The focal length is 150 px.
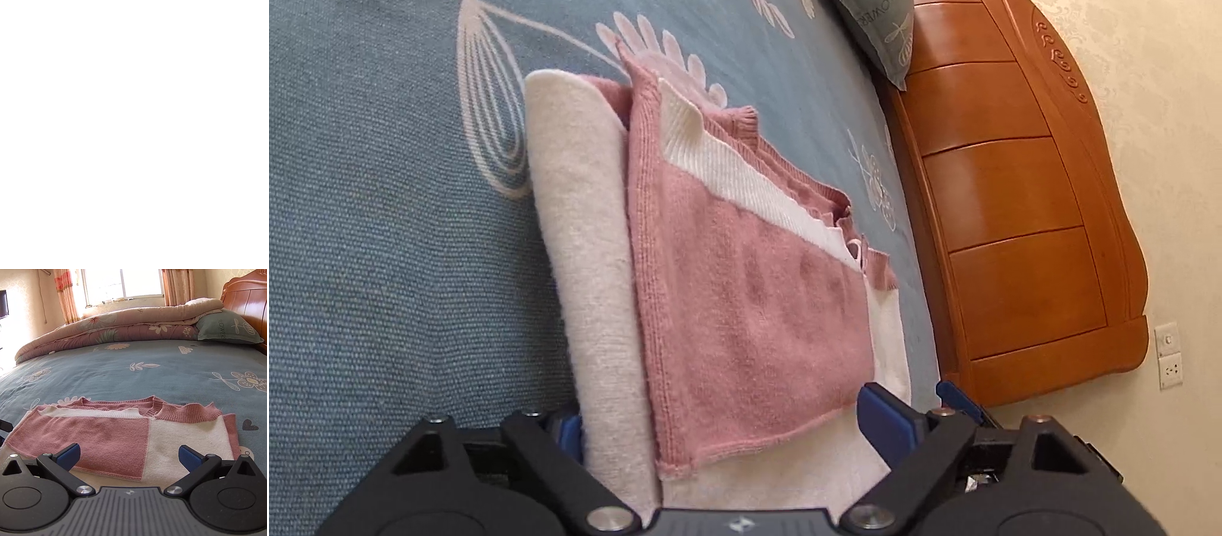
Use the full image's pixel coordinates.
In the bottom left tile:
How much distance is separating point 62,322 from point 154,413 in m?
2.80

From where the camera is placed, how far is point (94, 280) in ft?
6.51

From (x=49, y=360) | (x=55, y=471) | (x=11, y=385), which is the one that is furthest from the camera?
(x=49, y=360)

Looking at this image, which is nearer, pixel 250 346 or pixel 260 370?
pixel 260 370

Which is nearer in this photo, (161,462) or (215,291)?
(161,462)

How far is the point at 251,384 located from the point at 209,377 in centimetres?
14.8

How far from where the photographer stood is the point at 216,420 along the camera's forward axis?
0.24 metres

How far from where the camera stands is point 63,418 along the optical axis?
304 mm

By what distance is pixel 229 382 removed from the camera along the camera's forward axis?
0.39 metres

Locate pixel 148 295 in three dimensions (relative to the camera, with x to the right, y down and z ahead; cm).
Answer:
(24.6, -168.2, 198.6)

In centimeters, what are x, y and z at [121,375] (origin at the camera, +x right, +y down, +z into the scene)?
(-4.0, -8.8, 49.9)

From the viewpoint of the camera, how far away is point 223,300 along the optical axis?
1115 mm

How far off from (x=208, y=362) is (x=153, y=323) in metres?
0.53

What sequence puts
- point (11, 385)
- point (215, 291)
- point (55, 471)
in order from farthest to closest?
point (215, 291), point (11, 385), point (55, 471)

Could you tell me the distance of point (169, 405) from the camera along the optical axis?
0.30 m

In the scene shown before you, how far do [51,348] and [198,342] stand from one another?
1.05 meters

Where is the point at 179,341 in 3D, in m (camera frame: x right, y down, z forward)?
(0.265, -0.349, 0.806)

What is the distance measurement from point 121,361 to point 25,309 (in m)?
2.24

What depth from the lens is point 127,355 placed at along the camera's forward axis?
2.189 feet

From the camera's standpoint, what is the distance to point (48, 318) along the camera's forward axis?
2.12 metres

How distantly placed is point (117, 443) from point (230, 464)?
18.2 cm

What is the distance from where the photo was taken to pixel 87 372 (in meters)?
0.57

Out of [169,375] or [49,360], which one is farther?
[49,360]
